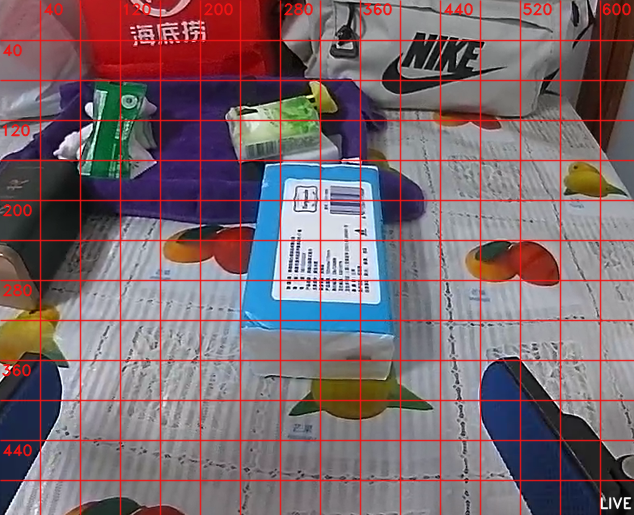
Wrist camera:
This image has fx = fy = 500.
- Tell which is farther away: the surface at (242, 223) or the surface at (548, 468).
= surface at (242, 223)
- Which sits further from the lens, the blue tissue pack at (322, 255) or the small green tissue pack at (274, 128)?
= small green tissue pack
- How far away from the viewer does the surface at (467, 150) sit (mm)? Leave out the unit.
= 506
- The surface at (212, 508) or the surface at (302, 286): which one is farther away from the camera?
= surface at (302, 286)
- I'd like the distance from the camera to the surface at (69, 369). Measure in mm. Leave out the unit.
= 311
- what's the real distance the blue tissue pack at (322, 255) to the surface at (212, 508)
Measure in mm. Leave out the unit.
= 167
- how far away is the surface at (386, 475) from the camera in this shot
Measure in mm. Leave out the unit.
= 267
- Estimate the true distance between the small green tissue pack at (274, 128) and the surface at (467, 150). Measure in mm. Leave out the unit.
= 219
